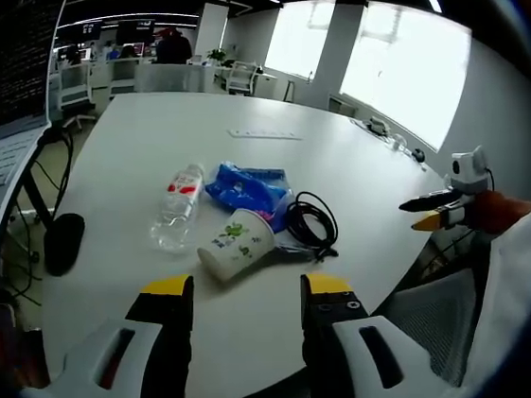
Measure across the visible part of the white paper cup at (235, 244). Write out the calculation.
Actual size: about 5.6 cm
Opposite edges: (220, 229), (253, 262)
Apparent size = sqrt((253 - 220)^2 + (262 - 229)^2) = 47 px
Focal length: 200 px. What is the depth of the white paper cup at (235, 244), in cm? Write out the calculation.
Depth = focal length * actual size / apparent size = 200 * 5.6 / 47 = 23.8 cm
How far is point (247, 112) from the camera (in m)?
0.847
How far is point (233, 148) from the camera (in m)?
0.529
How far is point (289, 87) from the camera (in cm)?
315.0
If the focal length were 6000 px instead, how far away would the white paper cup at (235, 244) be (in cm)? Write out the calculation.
Depth = focal length * actual size / apparent size = 6000 * 5.6 / 47 = 714.9 cm
